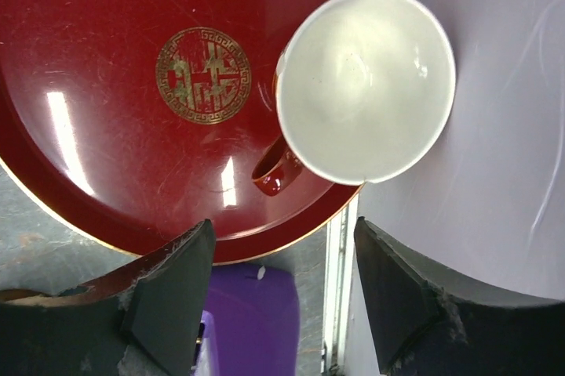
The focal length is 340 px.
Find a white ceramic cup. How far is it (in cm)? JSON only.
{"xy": [366, 66], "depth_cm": 24.3}
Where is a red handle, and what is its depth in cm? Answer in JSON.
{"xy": [278, 168], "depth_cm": 22.0}
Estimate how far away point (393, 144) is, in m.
0.224
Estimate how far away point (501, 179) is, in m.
0.164
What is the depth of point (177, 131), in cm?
26.6
